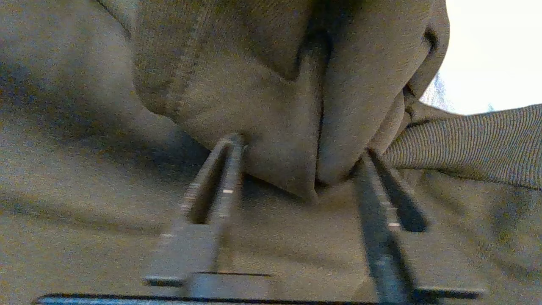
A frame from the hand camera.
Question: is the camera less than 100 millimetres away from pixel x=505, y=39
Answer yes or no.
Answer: No

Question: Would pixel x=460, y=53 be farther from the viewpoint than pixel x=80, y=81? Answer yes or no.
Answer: Yes

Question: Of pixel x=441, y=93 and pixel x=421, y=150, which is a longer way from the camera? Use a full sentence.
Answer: Between pixel x=441, y=93 and pixel x=421, y=150, the object deeper in the scene is pixel x=441, y=93.

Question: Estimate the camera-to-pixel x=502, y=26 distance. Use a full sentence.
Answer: The distance from the camera to pixel x=502, y=26 is 272 millimetres.

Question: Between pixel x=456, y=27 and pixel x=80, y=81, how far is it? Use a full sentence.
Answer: Pixel x=456, y=27 lies at a distance from pixel x=80, y=81 of about 316 millimetres.

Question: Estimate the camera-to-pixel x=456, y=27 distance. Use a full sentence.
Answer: From the lens, pixel x=456, y=27 is about 259 millimetres away.

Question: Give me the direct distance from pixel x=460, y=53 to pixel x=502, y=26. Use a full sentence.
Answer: The actual distance between pixel x=460, y=53 and pixel x=502, y=26 is close to 64 millimetres.

